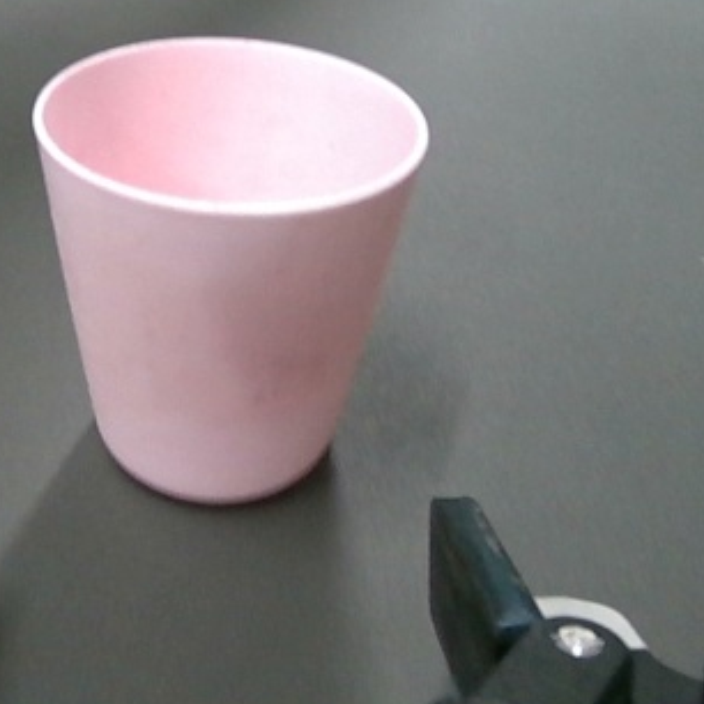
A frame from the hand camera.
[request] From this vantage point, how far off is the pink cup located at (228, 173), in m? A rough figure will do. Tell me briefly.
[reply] The pink cup located at (228, 173) is at a depth of 0.21 meters.
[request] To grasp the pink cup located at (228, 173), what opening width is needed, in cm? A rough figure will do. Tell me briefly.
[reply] Side to side, the width of the pink cup located at (228, 173) is about 6 centimeters.
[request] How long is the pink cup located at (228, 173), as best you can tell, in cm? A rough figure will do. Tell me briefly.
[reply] The physical length of the pink cup located at (228, 173) comes to roughly 10 centimeters.
